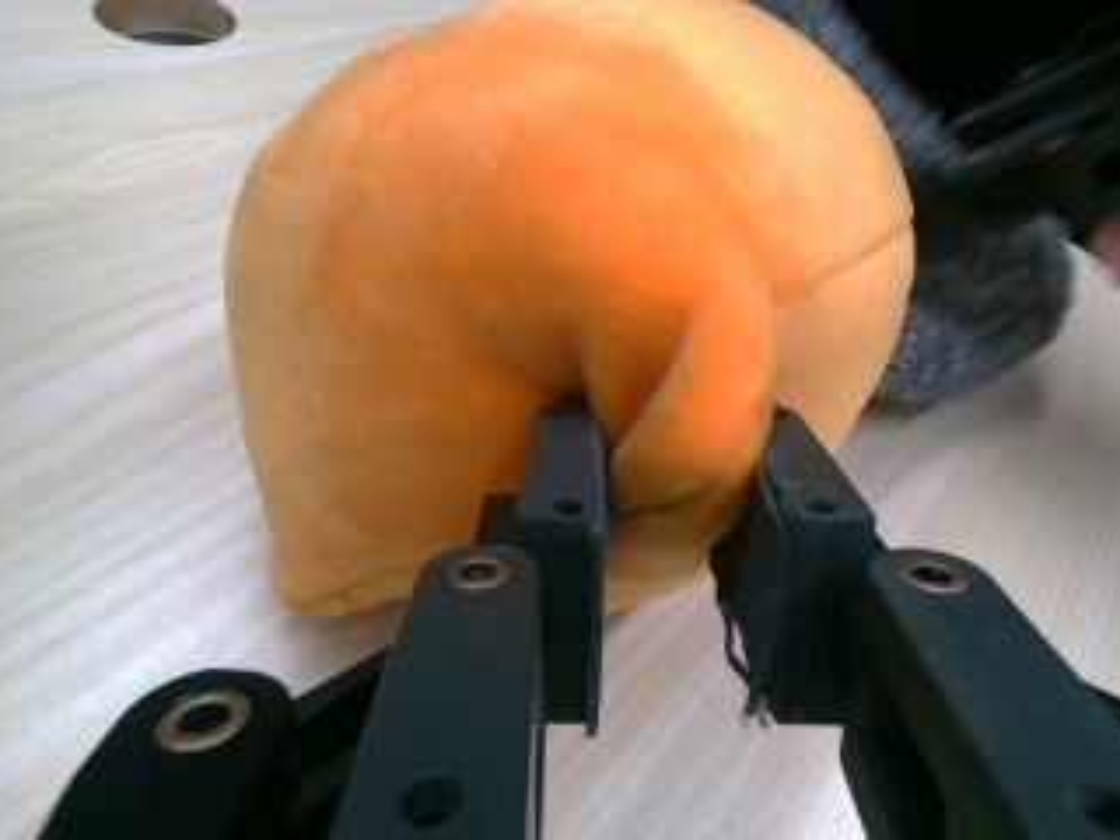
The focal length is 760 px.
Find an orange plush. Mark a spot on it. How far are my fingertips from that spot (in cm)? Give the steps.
Where the fingertips would meet: pixel (660, 470), depth ≈ 11.4 cm
Orange plush: pixel (575, 201), depth ≈ 8.5 cm
Ahead = object depth - fingertip depth = 8.5 - 11.4 = -2.9 cm
Right of the fingertips ≈ -1.2 cm
Down from the fingertips ≈ -3.2 cm
Straight-line distance = √(ahead² + right² + down²) = √((-2.9)² + (-1.2)² + (-3.2)²) = 4.5 cm
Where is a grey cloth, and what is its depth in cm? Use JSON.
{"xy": [988, 295], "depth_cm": 21.6}
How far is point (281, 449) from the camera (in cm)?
12.1
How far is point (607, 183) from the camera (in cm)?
8.5
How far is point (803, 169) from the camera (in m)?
0.101
